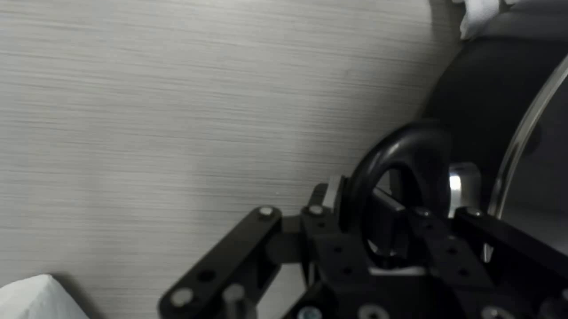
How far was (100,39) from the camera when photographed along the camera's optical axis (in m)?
0.214

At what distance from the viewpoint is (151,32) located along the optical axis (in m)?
0.215

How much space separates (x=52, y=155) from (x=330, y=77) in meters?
0.205

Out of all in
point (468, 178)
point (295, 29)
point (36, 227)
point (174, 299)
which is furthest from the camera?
point (36, 227)

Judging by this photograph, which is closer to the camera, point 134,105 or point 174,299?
point 174,299

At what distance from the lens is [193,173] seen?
0.800ft

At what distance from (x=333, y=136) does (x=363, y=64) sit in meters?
0.056

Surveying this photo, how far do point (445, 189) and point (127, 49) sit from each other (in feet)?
0.691

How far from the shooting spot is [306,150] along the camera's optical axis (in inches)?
9.74

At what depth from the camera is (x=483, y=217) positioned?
0.414ft

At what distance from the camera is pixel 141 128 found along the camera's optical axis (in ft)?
0.759

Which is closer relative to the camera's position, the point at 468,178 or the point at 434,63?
the point at 468,178

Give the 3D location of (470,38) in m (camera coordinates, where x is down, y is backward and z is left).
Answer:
(-0.086, -0.227, -0.130)

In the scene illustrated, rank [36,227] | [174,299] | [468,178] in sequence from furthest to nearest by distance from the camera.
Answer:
[36,227] → [468,178] → [174,299]

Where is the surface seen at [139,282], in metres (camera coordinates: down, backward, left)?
(0.100, -0.266, 0.119)

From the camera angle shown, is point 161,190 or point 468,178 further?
point 161,190

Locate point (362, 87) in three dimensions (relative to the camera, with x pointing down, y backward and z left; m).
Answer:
(-0.054, -0.237, -0.057)

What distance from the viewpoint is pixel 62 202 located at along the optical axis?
0.791 feet

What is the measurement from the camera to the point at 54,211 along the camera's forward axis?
0.795 feet

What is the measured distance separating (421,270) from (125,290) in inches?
9.90

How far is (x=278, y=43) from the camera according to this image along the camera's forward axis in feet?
0.734

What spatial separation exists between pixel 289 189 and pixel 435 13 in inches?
6.43

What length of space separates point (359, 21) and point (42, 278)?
0.979 feet
